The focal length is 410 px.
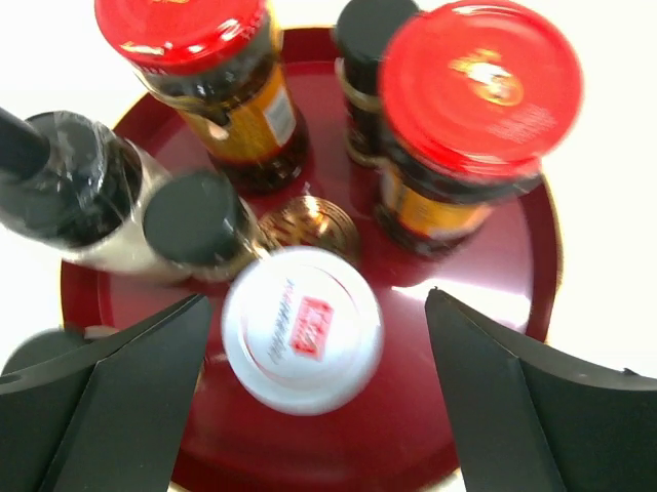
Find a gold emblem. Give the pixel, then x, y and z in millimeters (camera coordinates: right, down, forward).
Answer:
[308, 226], at (-14, -15, 264)

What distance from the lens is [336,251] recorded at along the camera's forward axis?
0.258 meters

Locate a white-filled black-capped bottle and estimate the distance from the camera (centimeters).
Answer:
(72, 196), 15.7 centimeters

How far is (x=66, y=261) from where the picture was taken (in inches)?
9.83

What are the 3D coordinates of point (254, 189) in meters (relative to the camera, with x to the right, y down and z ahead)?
(-0.049, -0.039, 0.261)

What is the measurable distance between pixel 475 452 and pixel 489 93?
10.5cm

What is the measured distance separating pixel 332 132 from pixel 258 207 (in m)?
0.073

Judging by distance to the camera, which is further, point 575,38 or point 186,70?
point 575,38

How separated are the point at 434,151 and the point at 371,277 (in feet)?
0.444

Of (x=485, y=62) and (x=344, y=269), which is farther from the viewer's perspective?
(x=344, y=269)

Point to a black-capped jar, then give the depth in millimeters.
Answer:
(195, 220), 158 millimeters

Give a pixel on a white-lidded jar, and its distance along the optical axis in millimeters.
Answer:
(303, 328), 154 millimeters

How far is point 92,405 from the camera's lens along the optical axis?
0.077m

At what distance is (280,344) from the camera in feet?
0.505

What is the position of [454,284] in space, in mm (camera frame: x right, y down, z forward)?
(76, 21, 248)

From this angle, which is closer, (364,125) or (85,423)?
(85,423)

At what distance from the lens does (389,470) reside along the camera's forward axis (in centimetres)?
22.2

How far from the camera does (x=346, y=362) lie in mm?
151

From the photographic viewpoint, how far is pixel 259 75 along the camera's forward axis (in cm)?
17.0

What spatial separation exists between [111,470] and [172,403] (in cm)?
3.1

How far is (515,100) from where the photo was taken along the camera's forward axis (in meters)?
0.126
